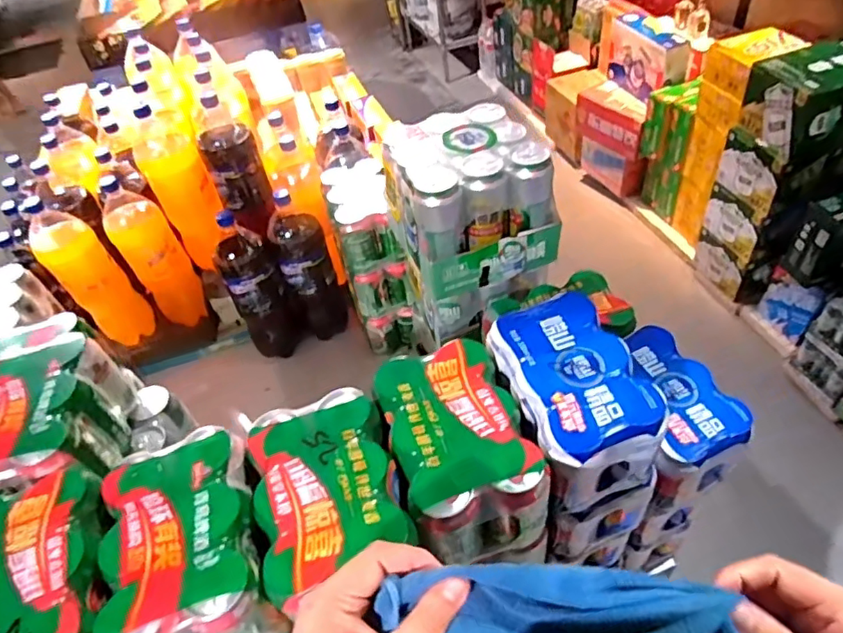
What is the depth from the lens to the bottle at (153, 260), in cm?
115.6
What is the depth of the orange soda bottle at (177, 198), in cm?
111.2
